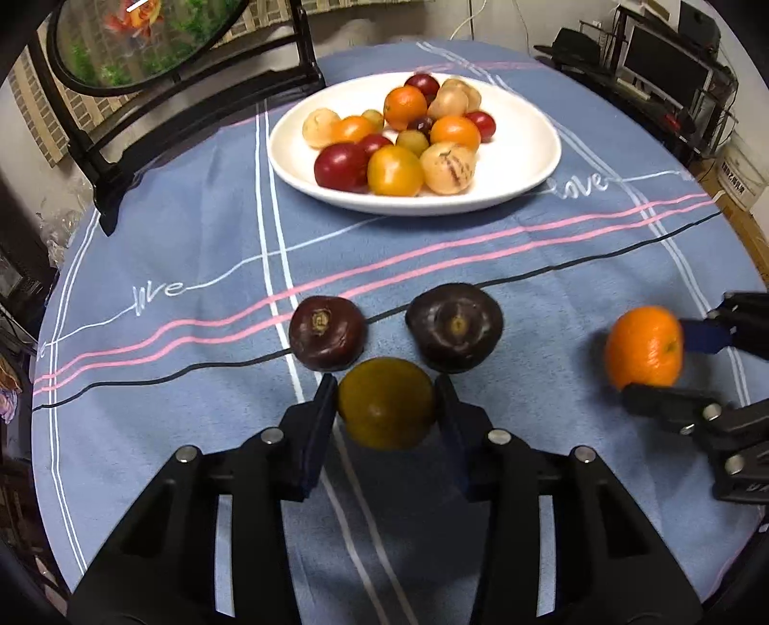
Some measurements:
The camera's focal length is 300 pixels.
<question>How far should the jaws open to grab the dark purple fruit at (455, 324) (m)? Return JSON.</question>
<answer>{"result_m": 0.046}</answer>
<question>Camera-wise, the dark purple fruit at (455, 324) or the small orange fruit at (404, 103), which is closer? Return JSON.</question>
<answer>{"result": "dark purple fruit"}</answer>
